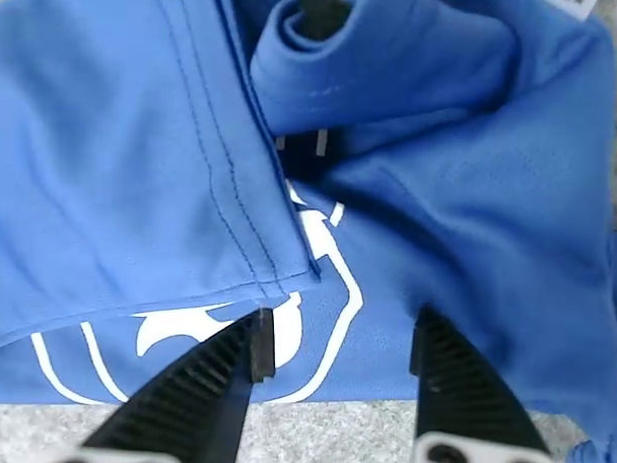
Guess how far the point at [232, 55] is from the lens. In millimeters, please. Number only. 129
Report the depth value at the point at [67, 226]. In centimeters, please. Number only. 16
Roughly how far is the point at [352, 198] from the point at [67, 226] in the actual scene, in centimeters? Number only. 10
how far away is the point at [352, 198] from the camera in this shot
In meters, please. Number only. 0.13
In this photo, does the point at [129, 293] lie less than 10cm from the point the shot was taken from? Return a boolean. false
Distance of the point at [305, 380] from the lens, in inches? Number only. 6
